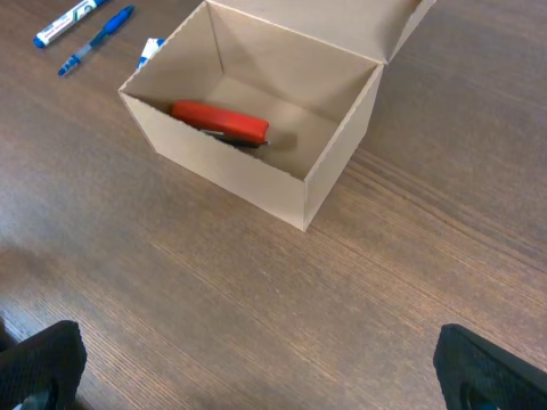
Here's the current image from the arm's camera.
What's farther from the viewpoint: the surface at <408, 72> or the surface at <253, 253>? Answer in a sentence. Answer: Between the surface at <408, 72> and the surface at <253, 253>, the greater distance from the camera belongs to the surface at <408, 72>.
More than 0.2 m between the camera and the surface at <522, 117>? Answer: yep
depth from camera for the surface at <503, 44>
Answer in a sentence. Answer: Seen from the camera, the surface at <503, 44> lies at a depth of 0.445 m.
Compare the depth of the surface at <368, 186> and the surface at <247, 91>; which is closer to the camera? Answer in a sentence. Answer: Between the surface at <368, 186> and the surface at <247, 91>, the one closer to the camera is the surface at <368, 186>.
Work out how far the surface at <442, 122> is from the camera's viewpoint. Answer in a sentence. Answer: Seen from the camera, the surface at <442, 122> lies at a depth of 0.405 m.
